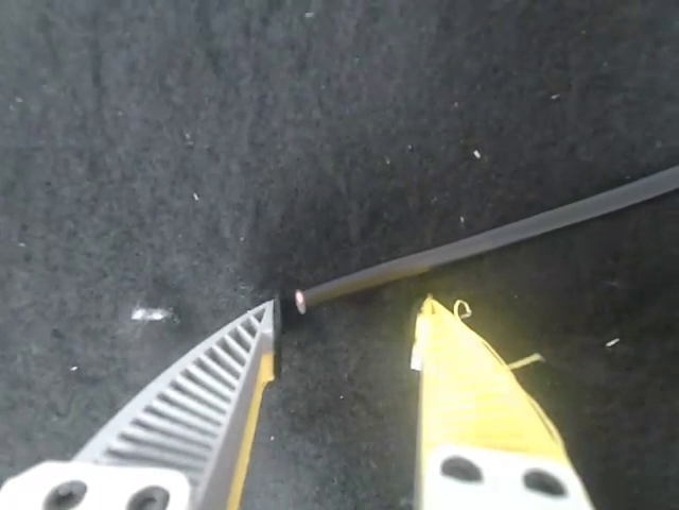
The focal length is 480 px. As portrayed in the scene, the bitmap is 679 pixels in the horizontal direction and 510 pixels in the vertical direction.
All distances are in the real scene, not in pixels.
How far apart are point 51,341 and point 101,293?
0.066ft

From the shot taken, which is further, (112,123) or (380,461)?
(380,461)

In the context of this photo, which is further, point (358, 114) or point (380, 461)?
point (380, 461)

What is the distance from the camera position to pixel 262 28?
106 mm

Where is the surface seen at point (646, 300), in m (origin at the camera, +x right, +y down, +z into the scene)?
(0.080, 0.013, 0.121)

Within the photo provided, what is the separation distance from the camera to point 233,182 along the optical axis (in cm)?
11.5

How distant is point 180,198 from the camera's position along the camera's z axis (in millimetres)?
117

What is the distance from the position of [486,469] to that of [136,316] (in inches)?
3.63

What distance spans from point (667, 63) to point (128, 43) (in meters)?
0.12

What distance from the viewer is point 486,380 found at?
0.09 meters

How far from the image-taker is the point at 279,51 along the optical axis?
0.352ft

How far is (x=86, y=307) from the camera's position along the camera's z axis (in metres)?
0.13

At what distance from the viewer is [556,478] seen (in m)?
0.07

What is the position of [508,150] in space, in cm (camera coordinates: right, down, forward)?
(4.2, -2.2, 11.2)

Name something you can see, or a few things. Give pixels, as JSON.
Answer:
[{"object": "black cord", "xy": [301, 302]}]

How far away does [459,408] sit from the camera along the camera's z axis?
85mm

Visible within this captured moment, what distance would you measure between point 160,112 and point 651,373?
0.458 feet
